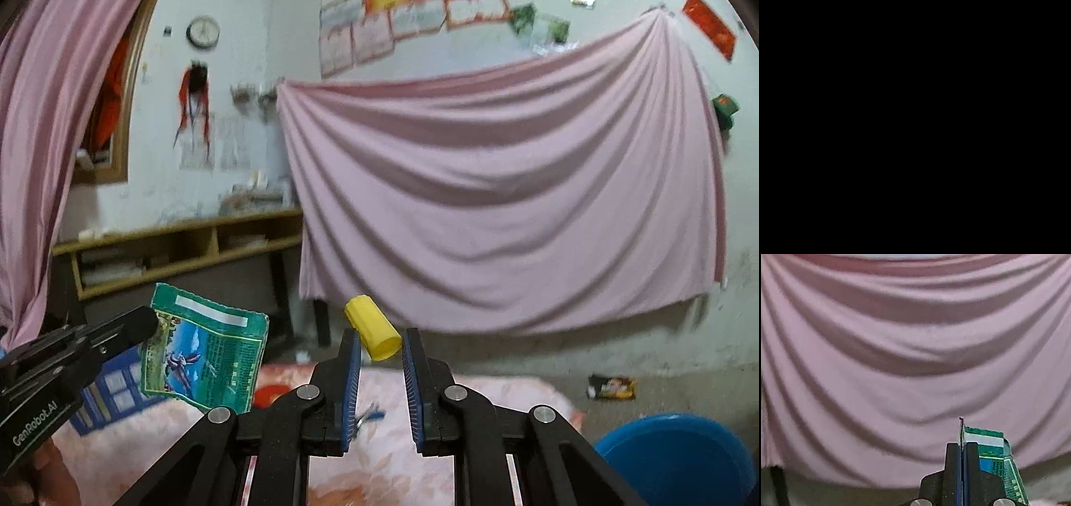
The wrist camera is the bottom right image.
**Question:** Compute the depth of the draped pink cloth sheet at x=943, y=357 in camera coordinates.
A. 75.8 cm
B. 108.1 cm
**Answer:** B

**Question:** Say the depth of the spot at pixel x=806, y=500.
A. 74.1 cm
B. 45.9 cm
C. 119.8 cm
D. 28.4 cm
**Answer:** C

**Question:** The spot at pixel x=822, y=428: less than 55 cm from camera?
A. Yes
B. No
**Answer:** B

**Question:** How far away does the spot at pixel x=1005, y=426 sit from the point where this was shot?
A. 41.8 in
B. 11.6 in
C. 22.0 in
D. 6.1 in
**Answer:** A

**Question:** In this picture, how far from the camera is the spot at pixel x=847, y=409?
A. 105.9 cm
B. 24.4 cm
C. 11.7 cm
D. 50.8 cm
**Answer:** A

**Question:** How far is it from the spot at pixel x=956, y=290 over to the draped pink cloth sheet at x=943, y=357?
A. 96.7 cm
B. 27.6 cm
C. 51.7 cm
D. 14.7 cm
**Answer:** B

